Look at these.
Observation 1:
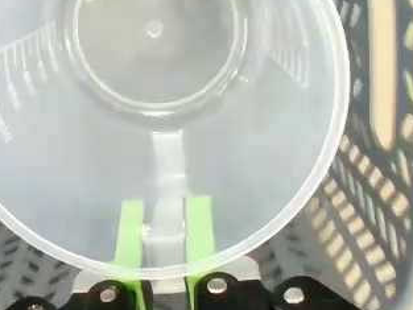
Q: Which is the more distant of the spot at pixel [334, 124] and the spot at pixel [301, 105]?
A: The spot at pixel [301, 105]
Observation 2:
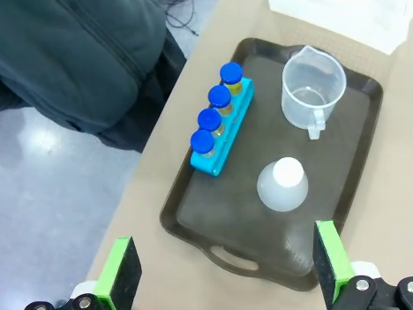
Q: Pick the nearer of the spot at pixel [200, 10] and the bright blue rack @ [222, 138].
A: The bright blue rack @ [222, 138]
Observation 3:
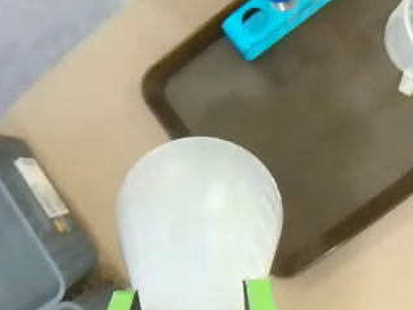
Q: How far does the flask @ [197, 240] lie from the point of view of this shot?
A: 0.170m
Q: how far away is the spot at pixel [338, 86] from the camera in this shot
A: 0.526m
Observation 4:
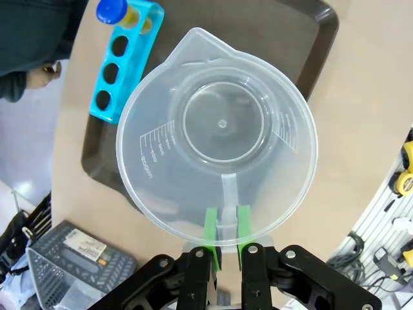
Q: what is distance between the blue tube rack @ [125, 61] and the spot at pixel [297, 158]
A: 0.244m
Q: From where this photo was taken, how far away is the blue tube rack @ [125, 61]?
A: 0.264m
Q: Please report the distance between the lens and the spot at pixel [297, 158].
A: 0.118m
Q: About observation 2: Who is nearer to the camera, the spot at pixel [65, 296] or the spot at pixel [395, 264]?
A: The spot at pixel [395, 264]
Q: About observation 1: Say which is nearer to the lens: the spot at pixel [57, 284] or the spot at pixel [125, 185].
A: The spot at pixel [125, 185]
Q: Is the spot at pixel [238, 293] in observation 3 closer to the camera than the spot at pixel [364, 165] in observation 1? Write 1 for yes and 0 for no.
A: 1
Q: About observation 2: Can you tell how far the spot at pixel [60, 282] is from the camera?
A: 1.508m
